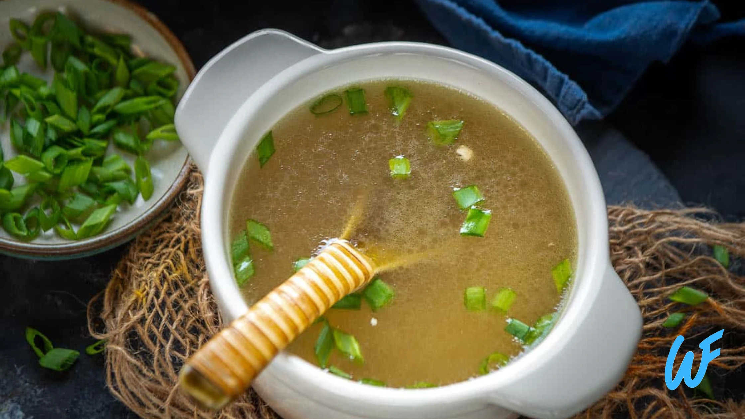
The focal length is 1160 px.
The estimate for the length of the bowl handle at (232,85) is 5.3 cm.
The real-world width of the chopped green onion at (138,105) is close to 0.7 cm.
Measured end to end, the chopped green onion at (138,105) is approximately 2.3 cm.
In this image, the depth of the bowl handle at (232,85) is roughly 41.2 cm.
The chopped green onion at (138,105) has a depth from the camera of 50.6 cm.
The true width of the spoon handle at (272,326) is 1.5 cm.
